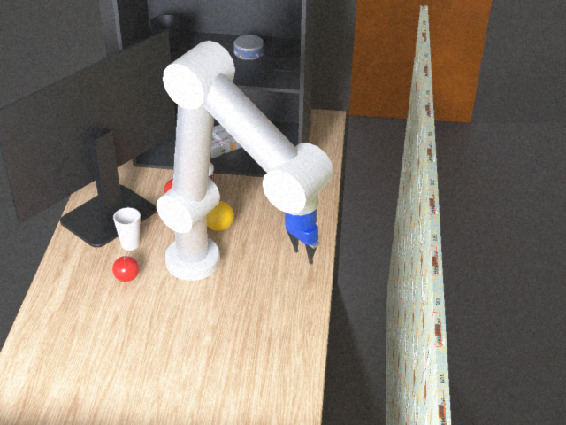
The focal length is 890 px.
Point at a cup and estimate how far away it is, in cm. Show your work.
Location: (128, 227)
Opposite edges: (126, 208), (126, 249)
Size in the image = 249 − 208 = 41 px
Real size ≈ 10.5 cm
Depth = focal length × real size / size in the image = 890 × 10.5 / 41 = 227.9 cm
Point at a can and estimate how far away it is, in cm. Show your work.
Location: (248, 47)
Opposite edges: (233, 47), (263, 47)
Size in the image = 263 − 233 = 30 px
Real size ≈ 8.3 cm
Depth = focal length × real size / size in the image = 890 × 8.3 / 30 = 246.2 cm
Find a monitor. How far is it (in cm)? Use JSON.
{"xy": [88, 137], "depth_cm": 221.3}
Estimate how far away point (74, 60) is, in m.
4.547
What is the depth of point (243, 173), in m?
2.546
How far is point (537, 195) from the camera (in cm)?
374.0
